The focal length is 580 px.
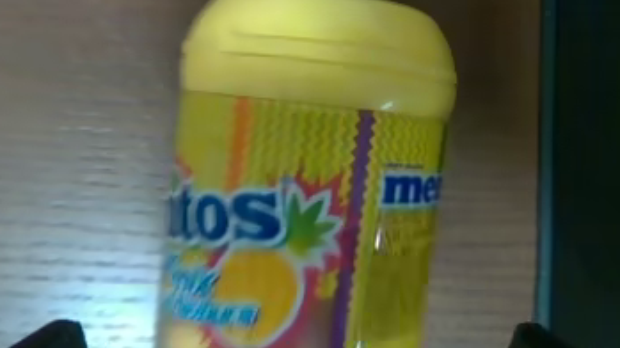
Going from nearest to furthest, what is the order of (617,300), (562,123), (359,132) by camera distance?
1. (359,132)
2. (617,300)
3. (562,123)

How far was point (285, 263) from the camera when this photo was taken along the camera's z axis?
10.0cm

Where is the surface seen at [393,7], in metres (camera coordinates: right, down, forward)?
(0.015, -0.030, 0.103)

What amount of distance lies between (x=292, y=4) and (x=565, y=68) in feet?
0.279

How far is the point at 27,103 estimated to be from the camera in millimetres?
148

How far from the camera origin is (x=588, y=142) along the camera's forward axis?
14.1 cm

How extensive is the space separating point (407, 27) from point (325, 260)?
0.044 meters

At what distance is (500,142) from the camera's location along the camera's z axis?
0.159m

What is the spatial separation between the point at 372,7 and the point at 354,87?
0.015 m

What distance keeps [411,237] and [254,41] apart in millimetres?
45

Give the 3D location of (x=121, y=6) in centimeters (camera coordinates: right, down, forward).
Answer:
(-4.9, -4.4, 14.7)

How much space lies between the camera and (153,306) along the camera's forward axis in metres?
0.157

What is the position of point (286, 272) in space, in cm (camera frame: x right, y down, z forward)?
(-0.4, 1.7, 10.0)

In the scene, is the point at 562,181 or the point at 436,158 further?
the point at 562,181

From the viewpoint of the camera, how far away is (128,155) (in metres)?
0.152

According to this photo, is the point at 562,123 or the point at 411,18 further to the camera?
the point at 562,123

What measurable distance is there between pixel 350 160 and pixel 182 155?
3.4 cm

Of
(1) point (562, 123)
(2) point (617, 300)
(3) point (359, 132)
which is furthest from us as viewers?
(1) point (562, 123)

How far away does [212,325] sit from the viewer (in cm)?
10.4

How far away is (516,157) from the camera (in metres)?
0.160

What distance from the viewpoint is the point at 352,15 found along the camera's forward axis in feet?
0.326

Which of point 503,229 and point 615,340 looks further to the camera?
point 503,229

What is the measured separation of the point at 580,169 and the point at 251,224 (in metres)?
0.089
